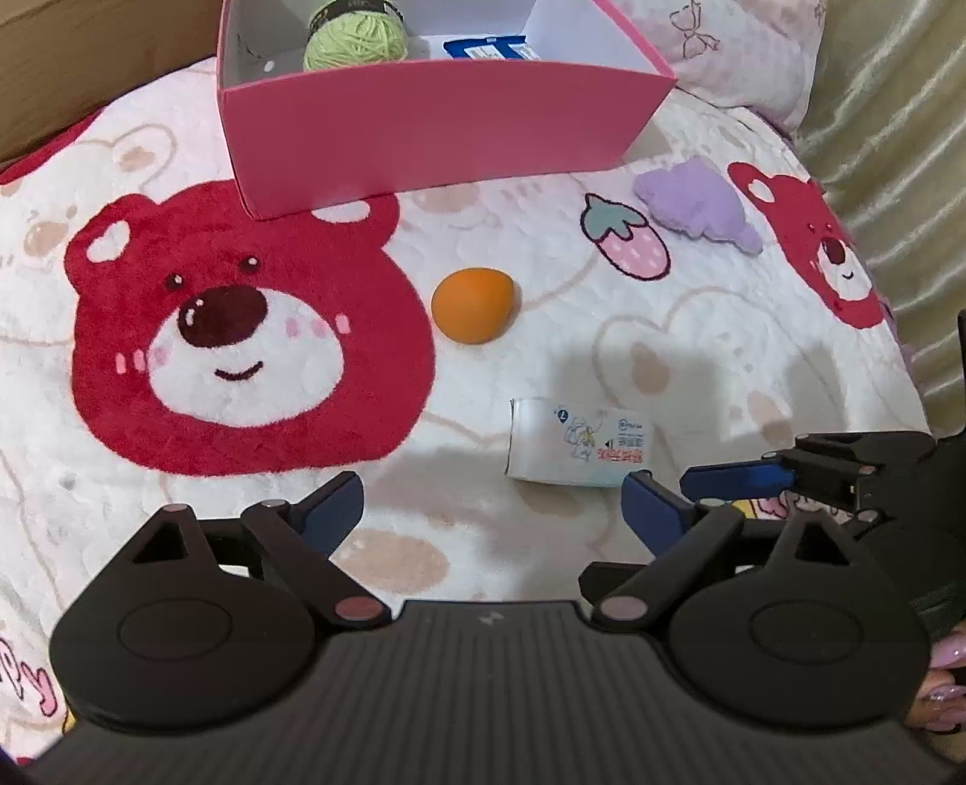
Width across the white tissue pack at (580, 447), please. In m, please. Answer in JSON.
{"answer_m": 0.042}

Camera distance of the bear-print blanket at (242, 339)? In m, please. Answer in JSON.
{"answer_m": 0.220}

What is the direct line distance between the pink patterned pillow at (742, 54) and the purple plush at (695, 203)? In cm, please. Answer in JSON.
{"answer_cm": 28.6}

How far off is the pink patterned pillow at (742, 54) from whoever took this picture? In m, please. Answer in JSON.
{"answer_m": 0.365}

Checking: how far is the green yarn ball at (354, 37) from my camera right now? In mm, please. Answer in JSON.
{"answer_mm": 230}

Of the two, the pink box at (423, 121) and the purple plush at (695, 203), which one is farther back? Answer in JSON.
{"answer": "purple plush"}

